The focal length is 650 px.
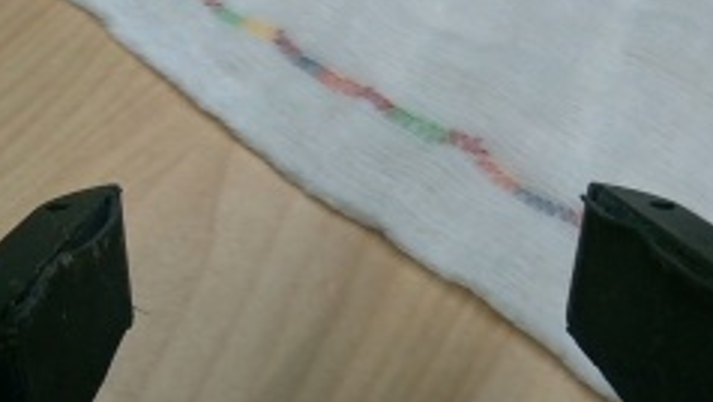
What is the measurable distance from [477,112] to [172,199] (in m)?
0.08

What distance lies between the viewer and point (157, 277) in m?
0.14

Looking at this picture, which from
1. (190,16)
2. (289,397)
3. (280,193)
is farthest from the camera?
(190,16)

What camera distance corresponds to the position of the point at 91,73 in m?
0.17

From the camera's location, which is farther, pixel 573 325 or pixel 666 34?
pixel 666 34

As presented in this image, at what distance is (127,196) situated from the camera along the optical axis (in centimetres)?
15.1

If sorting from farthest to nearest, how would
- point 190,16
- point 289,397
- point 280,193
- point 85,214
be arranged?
1. point 190,16
2. point 280,193
3. point 289,397
4. point 85,214

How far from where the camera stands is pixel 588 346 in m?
0.10

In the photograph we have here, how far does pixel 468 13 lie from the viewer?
186mm

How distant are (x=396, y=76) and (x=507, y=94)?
0.095 feet

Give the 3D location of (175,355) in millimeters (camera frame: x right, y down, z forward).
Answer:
(-38, 32, 132)

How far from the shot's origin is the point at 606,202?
9.8cm

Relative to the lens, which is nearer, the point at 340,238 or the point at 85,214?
the point at 85,214

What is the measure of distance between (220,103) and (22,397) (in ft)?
0.36

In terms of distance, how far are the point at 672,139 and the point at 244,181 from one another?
0.348 feet

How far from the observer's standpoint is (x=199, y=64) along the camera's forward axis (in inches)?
6.83

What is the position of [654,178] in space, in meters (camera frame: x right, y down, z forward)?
(0.071, -0.005, 0.161)

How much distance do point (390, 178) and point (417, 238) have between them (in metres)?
0.02

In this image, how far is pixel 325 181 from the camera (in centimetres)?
15.6

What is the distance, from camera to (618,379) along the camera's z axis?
9.3 centimetres

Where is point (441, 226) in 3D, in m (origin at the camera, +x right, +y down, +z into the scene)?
(0.019, 0.006, 0.151)

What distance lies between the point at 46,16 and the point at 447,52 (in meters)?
0.11
